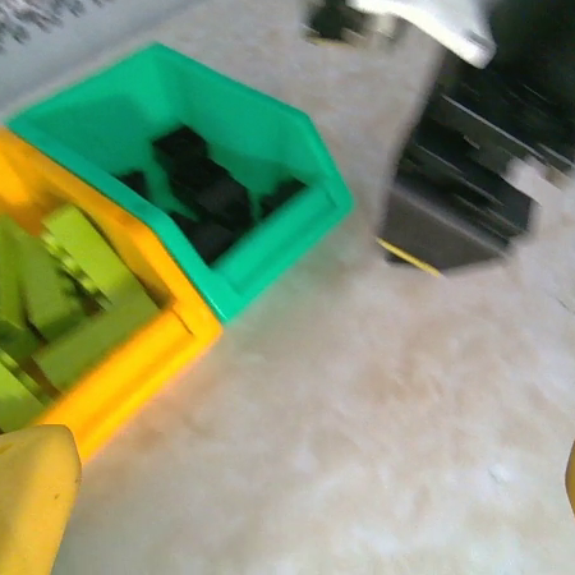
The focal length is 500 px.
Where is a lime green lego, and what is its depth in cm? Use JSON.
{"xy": [65, 358], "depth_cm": 25.6}
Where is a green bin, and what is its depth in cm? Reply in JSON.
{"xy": [100, 124], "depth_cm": 34.5}
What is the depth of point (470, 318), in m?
0.312
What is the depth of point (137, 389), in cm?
24.6
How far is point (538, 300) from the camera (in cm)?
32.0
